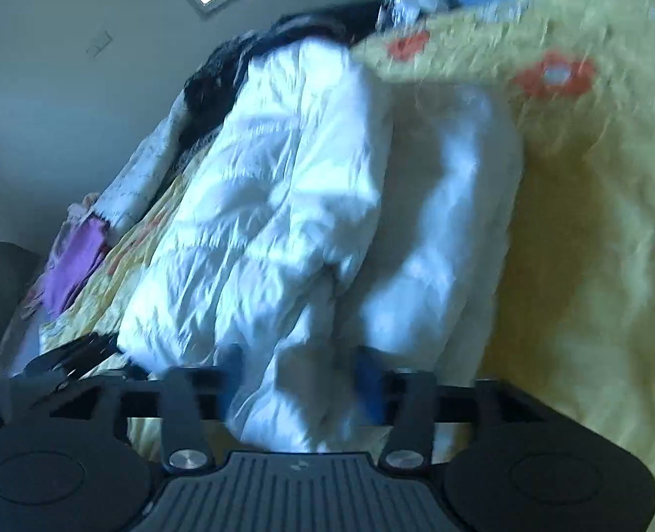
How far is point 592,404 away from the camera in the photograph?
0.126 m

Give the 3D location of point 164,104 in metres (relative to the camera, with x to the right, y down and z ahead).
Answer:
(-0.928, -0.944, 1.843)

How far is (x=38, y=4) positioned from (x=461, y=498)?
8.167 feet

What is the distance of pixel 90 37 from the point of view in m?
1.450

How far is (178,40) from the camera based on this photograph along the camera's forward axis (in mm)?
1697

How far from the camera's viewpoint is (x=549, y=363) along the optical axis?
0.152 metres

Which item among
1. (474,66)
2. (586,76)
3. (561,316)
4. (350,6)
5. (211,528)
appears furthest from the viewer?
(350,6)

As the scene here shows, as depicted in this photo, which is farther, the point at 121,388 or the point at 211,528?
the point at 121,388

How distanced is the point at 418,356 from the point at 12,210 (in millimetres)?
2492

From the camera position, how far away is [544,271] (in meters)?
0.184

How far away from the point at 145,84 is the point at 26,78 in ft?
2.495

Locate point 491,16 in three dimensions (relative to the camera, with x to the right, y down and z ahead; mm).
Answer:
(292, -426, 480)

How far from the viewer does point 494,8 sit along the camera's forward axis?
1.633 ft

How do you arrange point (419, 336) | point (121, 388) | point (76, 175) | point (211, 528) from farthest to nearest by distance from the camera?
1. point (76, 175)
2. point (419, 336)
3. point (121, 388)
4. point (211, 528)

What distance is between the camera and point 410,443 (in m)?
0.064

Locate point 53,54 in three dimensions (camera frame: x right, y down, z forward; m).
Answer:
(-1.510, -1.207, 1.382)

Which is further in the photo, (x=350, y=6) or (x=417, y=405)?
(x=350, y=6)

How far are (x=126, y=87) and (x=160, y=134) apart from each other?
932 millimetres

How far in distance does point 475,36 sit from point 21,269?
88.06 inches

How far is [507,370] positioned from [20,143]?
2422 mm

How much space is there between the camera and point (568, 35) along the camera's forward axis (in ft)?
1.086

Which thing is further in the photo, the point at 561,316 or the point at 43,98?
the point at 43,98

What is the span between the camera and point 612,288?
0.151 m
